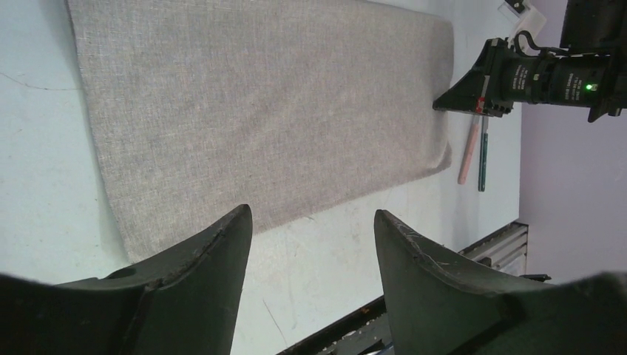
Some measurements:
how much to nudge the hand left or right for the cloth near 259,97 55 millimetres left
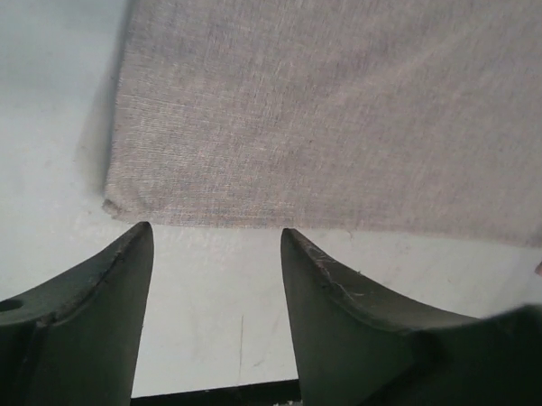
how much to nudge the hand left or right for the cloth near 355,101 91 millimetres right
